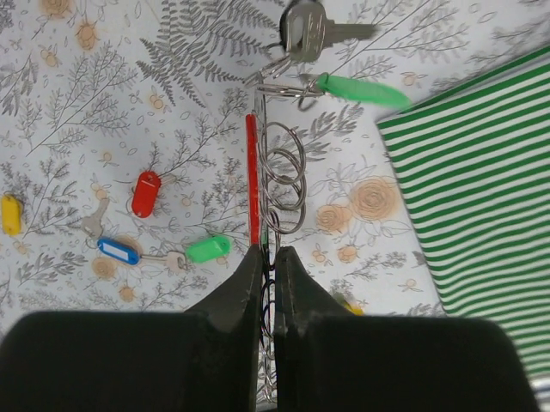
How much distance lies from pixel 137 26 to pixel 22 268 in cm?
31.3

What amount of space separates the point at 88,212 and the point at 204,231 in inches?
5.12

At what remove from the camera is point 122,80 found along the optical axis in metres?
0.298

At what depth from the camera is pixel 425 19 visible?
243 millimetres

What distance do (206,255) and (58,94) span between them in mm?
208

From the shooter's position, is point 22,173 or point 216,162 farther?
point 22,173

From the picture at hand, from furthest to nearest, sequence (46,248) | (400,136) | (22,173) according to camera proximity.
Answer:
(46,248) → (22,173) → (400,136)

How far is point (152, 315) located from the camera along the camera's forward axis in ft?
0.109

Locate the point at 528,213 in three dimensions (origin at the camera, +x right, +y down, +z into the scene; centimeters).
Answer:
(20.4, 0.2, 26.8)

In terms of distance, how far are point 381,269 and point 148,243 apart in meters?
0.237

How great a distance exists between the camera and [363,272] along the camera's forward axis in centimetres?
31.9

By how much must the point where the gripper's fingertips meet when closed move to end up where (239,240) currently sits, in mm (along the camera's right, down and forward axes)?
(-34, 12, 182)

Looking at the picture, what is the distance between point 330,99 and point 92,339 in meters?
0.271

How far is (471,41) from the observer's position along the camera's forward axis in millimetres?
243

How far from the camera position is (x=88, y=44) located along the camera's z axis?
293 millimetres

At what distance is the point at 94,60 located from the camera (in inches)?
11.68

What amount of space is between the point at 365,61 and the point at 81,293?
393 mm

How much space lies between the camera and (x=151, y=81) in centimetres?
29.4

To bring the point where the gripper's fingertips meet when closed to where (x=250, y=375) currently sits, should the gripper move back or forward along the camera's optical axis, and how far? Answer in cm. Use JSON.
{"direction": "back", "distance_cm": 9.0}

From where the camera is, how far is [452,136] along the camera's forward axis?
255 millimetres

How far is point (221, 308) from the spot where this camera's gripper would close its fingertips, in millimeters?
72

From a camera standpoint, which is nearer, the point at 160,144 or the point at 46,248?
the point at 160,144

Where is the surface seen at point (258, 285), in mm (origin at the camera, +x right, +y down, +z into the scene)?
(-6, 22, 98)

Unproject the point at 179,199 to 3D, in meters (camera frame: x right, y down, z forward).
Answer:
(-0.096, -0.011, 0.328)

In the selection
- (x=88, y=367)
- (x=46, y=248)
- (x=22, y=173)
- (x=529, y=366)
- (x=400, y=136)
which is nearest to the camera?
(x=88, y=367)

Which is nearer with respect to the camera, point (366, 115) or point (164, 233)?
point (366, 115)

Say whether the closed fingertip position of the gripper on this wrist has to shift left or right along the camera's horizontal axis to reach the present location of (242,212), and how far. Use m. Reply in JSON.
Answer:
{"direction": "left", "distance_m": 0.029}
